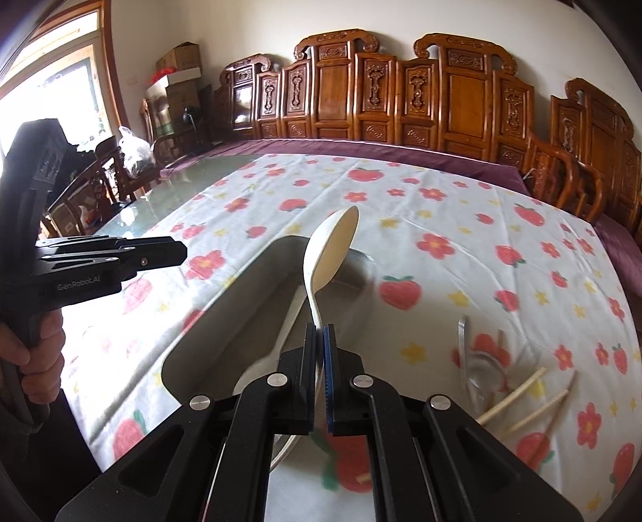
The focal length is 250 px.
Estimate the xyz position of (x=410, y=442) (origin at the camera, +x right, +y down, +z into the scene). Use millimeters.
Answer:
(24, 45, 51)

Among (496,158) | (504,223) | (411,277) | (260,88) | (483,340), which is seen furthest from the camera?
(260,88)

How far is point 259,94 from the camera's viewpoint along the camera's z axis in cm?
130.2

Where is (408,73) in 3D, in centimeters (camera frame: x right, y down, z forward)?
(43.4, -96.0, 86.0)

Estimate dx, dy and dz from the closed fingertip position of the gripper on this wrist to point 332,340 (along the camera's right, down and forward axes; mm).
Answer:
(5, -6, -24)

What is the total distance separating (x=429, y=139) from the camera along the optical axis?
3.226ft

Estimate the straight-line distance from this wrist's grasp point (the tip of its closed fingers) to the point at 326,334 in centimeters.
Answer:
2.0

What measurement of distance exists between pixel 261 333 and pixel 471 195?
469mm

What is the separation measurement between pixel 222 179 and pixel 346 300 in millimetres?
546

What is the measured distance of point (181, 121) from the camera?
1.404 metres

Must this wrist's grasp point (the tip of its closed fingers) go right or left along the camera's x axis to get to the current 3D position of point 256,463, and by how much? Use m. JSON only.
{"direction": "left", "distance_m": 0.016}

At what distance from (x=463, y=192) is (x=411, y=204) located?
0.479ft

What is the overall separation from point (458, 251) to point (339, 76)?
1251mm

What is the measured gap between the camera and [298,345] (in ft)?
0.777

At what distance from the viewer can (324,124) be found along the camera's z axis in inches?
47.82

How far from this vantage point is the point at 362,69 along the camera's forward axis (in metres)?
0.953

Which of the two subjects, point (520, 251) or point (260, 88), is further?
point (260, 88)

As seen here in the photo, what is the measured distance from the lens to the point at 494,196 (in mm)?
424

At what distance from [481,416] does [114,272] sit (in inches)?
11.38

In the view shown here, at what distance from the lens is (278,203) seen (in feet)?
1.505

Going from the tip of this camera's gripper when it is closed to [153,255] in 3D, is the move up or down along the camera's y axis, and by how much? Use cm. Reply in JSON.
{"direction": "up", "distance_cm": 4.7}

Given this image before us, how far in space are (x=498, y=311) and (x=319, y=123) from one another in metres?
1.349

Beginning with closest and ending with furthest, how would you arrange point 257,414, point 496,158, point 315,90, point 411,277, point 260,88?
point 257,414 → point 411,277 → point 496,158 → point 315,90 → point 260,88

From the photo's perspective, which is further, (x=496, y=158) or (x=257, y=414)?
(x=496, y=158)

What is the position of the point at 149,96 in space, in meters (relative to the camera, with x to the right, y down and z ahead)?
(-1.334, -1.367, 1.210)

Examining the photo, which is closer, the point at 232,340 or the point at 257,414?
the point at 257,414

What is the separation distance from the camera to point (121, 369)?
0.719ft
